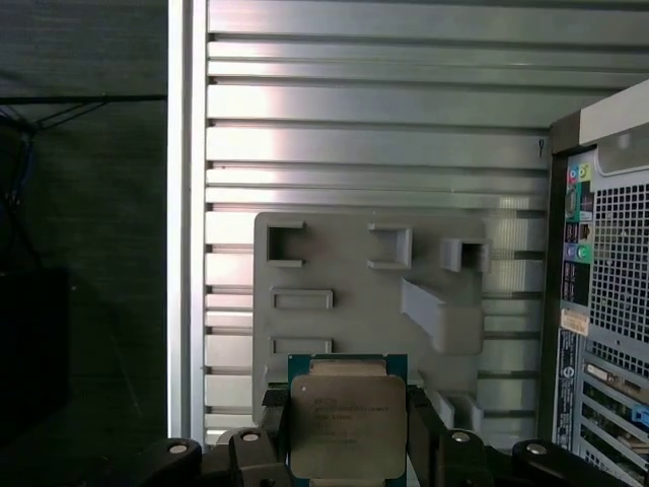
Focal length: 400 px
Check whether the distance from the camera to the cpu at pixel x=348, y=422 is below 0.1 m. nope
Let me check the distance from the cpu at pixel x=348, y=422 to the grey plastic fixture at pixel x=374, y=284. 0.241 m
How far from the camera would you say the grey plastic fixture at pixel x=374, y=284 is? 0.383 m
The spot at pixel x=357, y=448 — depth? 0.147 m
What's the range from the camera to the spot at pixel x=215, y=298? 0.391 m
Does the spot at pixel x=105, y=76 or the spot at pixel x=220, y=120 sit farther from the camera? the spot at pixel x=105, y=76
